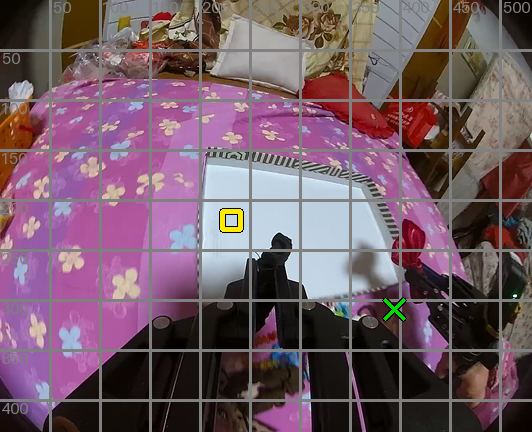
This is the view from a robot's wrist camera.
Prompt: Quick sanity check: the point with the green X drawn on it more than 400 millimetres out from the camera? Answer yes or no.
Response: no

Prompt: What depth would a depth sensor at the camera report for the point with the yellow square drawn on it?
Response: 269 millimetres

